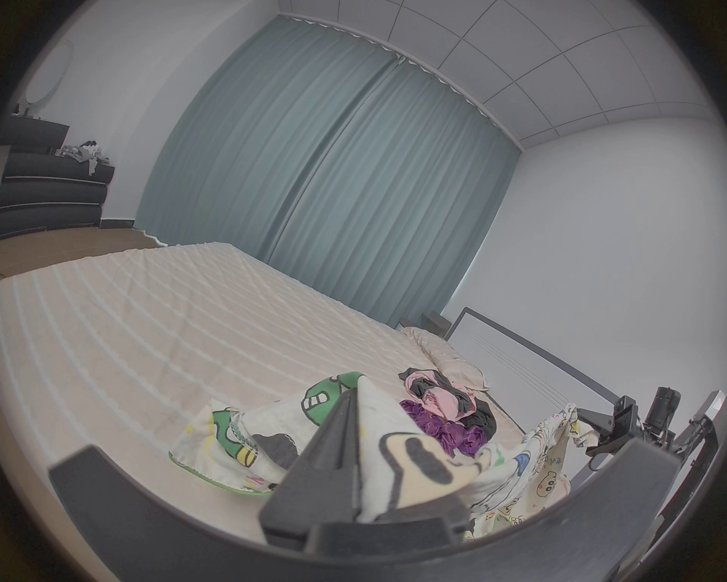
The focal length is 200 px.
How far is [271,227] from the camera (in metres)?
1.51

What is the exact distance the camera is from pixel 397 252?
68.34 inches

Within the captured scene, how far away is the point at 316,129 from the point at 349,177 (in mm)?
530

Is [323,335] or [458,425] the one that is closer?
[458,425]

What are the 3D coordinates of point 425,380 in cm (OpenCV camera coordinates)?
(26.4, 37.5, 75.4)

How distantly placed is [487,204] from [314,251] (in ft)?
5.97

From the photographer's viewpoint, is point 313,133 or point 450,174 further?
point 450,174

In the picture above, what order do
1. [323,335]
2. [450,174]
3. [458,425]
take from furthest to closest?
[450,174]
[323,335]
[458,425]

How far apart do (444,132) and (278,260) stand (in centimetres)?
199.9

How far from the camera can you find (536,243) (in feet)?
4.00

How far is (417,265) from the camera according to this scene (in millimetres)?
1800

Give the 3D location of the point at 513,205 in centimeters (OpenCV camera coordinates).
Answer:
(154.1, -86.7, 158.7)

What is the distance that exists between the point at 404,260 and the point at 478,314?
2.631 ft

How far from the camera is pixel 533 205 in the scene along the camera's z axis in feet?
4.42

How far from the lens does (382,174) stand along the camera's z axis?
5.068 feet

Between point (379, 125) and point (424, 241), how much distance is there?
1141 mm

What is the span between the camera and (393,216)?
5.419 ft

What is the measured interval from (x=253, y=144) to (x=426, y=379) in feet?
6.83

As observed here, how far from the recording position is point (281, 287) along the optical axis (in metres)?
1.07

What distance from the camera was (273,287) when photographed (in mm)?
999

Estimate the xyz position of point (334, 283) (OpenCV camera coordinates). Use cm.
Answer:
(-24.1, -6.3, 171.3)

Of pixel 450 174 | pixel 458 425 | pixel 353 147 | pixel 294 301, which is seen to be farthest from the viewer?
pixel 450 174

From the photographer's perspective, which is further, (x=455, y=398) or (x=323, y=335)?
(x=323, y=335)
